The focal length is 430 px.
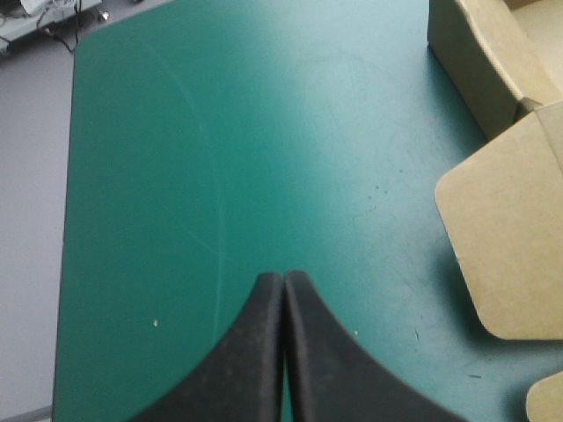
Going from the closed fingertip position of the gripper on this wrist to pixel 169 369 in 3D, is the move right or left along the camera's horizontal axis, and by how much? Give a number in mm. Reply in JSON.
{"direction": "left", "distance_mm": 105}

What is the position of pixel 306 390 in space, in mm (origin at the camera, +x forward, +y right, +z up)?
(66, 4, -30)

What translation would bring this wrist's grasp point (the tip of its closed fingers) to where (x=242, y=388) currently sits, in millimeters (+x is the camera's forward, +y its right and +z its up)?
(-53, -7, 1)

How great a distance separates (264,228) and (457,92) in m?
0.26

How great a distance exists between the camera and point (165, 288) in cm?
45.7

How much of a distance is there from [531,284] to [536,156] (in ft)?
0.29

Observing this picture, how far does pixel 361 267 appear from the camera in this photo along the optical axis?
16.28 inches

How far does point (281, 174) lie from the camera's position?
48.6 cm

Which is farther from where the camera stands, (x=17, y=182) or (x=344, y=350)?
(x=17, y=182)

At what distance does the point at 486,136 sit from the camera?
44.0 centimetres

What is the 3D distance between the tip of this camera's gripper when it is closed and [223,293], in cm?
33.0

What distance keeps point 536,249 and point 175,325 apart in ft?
1.06

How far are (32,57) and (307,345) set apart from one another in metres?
2.42

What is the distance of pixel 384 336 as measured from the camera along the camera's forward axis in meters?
0.38

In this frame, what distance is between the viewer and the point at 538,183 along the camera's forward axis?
29.3 cm

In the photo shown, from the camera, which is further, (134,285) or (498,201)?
(134,285)

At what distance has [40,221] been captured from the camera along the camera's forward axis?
5.250 ft

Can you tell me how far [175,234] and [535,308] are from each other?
0.34 meters

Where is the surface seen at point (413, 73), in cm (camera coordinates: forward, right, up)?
(50.5, 15.7, 13.4)

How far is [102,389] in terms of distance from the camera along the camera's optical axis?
42.4cm

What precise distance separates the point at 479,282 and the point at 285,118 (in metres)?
0.29

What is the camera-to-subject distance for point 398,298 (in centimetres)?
39.2

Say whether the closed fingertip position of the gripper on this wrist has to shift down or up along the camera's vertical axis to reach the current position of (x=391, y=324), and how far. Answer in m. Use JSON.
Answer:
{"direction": "down", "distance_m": 0.088}

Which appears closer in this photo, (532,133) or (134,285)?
(532,133)

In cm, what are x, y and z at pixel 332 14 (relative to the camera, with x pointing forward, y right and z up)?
(58.5, 7.2, 23.4)

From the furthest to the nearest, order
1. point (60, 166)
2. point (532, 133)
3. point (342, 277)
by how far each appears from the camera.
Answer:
point (60, 166), point (342, 277), point (532, 133)

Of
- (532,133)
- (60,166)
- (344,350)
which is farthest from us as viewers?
(60,166)
